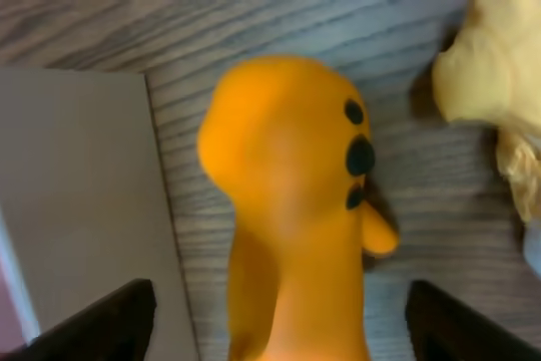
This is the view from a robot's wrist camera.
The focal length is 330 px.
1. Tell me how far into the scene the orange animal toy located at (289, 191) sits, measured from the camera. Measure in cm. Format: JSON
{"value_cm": 10.3}
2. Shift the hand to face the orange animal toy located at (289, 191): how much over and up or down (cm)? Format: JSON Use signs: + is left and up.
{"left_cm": -0.4, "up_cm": 2.5}
